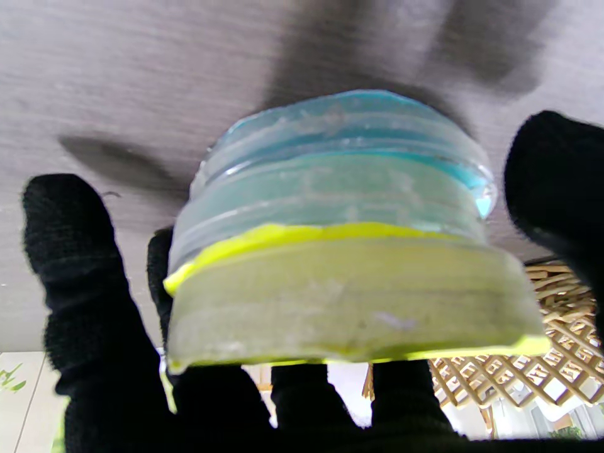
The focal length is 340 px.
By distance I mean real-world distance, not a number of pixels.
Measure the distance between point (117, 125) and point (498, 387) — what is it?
215 mm

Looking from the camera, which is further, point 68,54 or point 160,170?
point 160,170

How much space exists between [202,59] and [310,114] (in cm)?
2.4

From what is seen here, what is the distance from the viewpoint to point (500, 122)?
0.089 meters

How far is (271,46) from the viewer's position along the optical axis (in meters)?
0.065

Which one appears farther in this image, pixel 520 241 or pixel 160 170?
pixel 520 241

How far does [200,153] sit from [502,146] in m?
0.085

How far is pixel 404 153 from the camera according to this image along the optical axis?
7.3cm

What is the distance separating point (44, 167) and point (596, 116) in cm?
14.9

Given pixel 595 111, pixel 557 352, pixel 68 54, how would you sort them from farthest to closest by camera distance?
pixel 557 352 > pixel 595 111 > pixel 68 54

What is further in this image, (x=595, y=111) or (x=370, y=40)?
(x=595, y=111)

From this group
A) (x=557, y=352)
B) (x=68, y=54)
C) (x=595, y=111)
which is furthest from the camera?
(x=557, y=352)

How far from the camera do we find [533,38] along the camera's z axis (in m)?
0.067

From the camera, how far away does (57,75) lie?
66mm

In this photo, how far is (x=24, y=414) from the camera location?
1.537 ft

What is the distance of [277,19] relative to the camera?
0.196ft

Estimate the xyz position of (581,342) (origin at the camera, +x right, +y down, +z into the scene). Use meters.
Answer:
(0.140, 0.059, 0.176)

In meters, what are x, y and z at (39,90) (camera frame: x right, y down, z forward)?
(-0.055, -0.028, 0.069)

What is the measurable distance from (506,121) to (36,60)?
0.350ft

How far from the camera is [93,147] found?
0.087 meters

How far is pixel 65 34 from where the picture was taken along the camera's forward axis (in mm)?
59

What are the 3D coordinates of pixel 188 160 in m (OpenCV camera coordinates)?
(-0.032, -0.018, 0.095)
